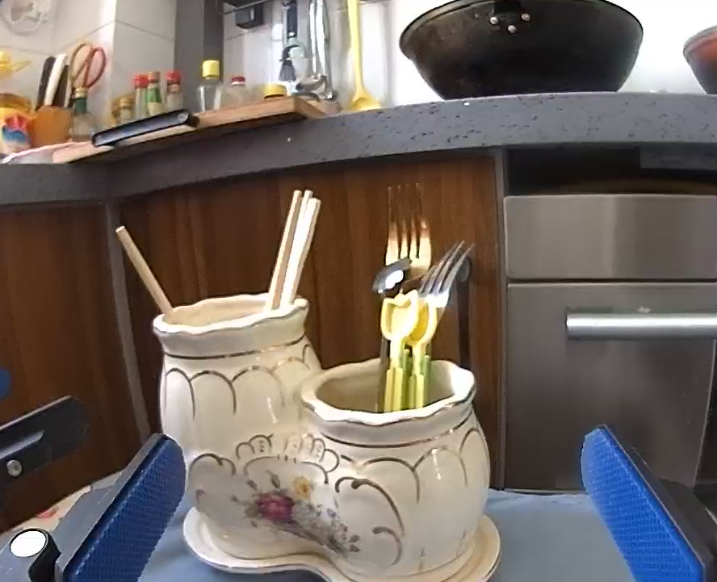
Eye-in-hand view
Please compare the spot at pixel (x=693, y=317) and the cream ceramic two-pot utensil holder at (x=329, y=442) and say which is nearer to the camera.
cream ceramic two-pot utensil holder at (x=329, y=442)
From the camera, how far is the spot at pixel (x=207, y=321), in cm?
28.3
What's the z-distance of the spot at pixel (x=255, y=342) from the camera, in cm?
22.6
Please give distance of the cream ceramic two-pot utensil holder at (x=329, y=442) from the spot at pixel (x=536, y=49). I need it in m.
0.537
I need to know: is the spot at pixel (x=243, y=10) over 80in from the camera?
no
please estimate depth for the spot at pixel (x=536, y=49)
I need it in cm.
53.1
